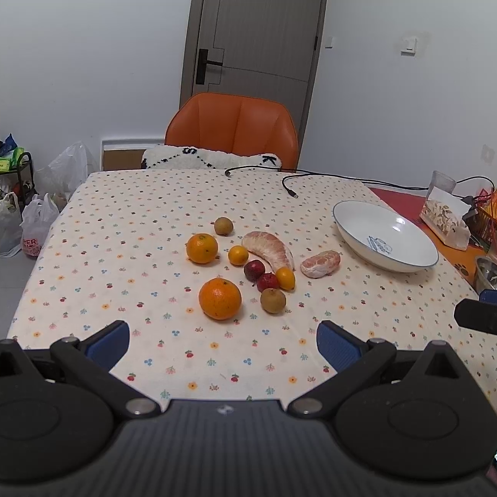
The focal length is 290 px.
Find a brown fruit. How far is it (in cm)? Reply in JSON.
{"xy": [273, 299], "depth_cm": 29.3}
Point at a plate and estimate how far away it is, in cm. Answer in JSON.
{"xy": [381, 237], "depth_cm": 47.1}
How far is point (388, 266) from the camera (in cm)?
36.8
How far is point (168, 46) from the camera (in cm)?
134.8
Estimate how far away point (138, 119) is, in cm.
159.0
